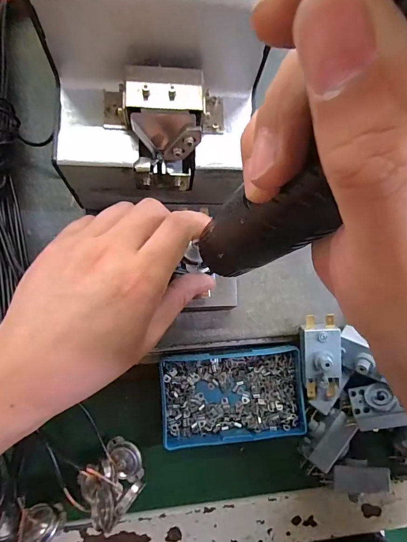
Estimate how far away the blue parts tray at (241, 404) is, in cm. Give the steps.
Opposite edges: (162, 406), (303, 392)
Real size ≈ 11.7 cm
Size in pixels = √((303 − 162)² + (406 − 392)²) = 142 px
Focal length ≈ 350 px
Depth = focal length × real size / size in pixels = 350 × 11.7 / 142 = 28.8 cm
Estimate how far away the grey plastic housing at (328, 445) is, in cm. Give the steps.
Opposite edges: (344, 413), (309, 463)
Real size ≈ 5.0 cm
Size in pixels = √((344 − 309)² + (463 − 413)²) = 61 px
Depth = focal length × real size / size in pixels = 350 × 5.0 / 61 = 28.7 cm
